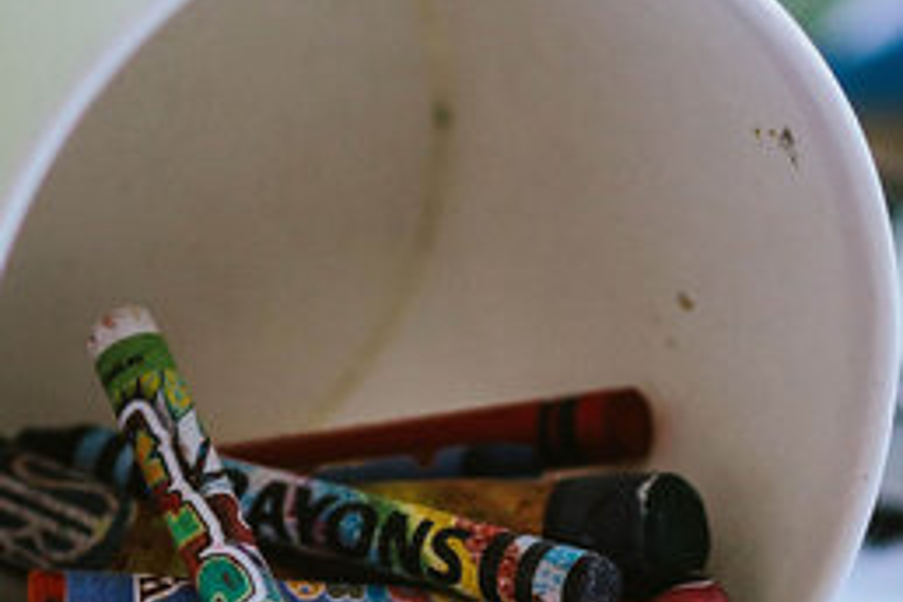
Tell me how far into the scene the crayon at pixel (229, 565) sits, measured from the camera. A rough figure will do.
Around 57 cm.
